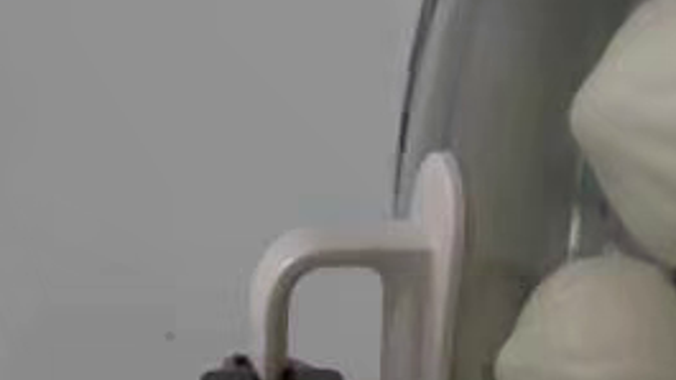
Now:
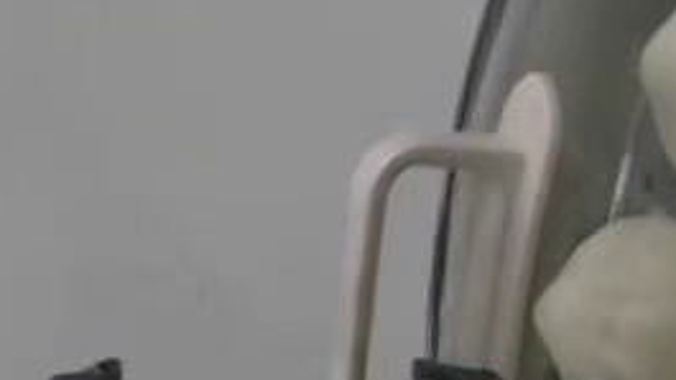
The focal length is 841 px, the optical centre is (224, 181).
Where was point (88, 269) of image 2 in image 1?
[55, 316]
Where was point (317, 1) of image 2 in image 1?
[261, 18]
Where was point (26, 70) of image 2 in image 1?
out of view
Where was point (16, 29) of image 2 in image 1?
out of view
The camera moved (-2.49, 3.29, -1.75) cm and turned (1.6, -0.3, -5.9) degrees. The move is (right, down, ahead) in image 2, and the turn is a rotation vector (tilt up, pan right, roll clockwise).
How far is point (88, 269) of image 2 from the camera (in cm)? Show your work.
Same point in image 1: (55, 316)
Lens distortion: small
Corrected for the turn = (55, 316) rotated by (-1.6, 0.3, 5.9) degrees = (45, 322)
Disparity in y = 322 - 269 = 53 px
Pixels from centre = 322 - 181 = 141 px
Depth = (focal length * move down - pixels from centre * move ahead) / disparity = (841 * 3.29 - 141 * (-1.75)) / 53 = (2766.89 - (-246.75)) / 53 = 3013.64 / 53 = 56.9 cm
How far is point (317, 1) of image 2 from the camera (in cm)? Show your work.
Same point in image 1: (261, 18)
Lens distortion: small
Corrected for the turn = (261, 18) rotated by (-1.6, 0.3, 5.9) degrees = (280, 47)
Disparity in y = 47 - 1 = 46 px
Pixels from centre = 47 - 181 = -134 px
Depth = (focal length * move down - pixels from centre * move ahead) / disparity = (841 * 3.29 - (-134) * (-1.75)) / 46 = (2766.89 - 234.5) / 46 = 2532.39 / 46 = 55.1 cm
